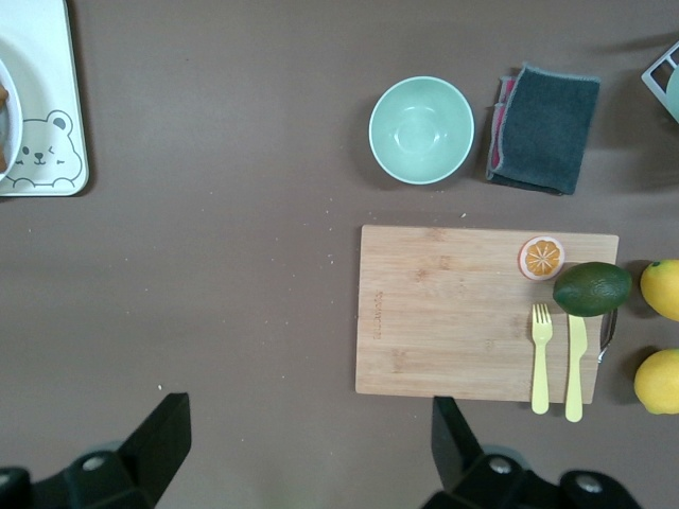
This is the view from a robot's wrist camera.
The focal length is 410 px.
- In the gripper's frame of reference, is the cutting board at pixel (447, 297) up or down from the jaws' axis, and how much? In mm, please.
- It's 39mm down.
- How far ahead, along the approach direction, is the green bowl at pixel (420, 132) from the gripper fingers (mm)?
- 365mm along the approach axis.
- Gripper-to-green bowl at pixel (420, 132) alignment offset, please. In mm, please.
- Just 111mm right and 173mm up.
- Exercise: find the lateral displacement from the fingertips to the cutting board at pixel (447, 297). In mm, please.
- About 153mm right, I think.
